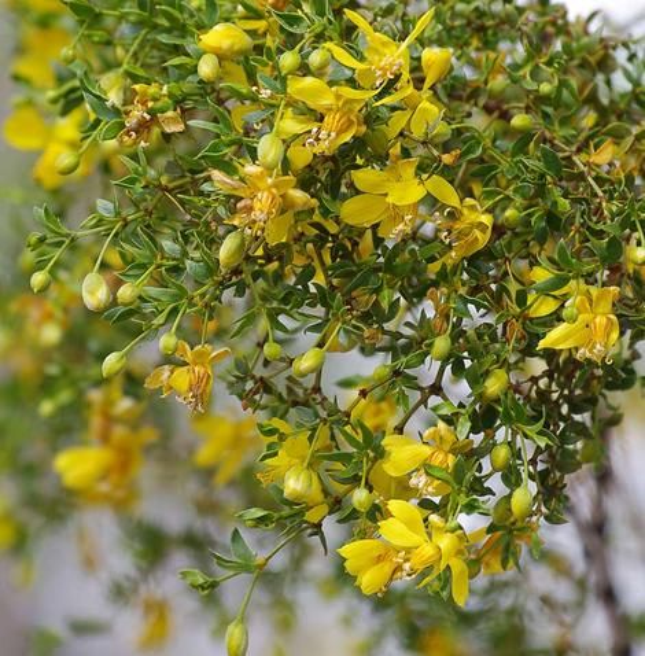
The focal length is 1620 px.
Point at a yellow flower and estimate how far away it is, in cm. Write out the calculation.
Location: (264, 202)
Edges: (212, 172), (294, 218)
Size in the image = √((294 - 212)² + (218 - 172)²) = 94 px
Real size ≈ 2.0 cm
Distance = focal length · real size / size in the image = 1620 · 2.0 / 94 = 34.5 cm
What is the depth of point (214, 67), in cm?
36.7
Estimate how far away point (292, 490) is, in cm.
35.7
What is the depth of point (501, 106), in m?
0.417
